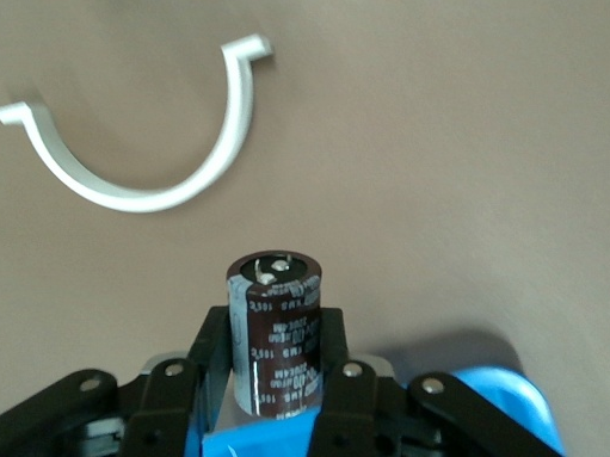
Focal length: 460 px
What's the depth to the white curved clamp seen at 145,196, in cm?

32.6 centimetres

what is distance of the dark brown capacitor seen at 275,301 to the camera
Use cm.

13.4 centimetres

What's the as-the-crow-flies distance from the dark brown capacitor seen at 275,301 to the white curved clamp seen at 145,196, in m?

0.219 metres

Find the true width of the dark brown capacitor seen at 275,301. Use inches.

1.1 inches

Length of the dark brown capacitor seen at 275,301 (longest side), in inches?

2.1 inches

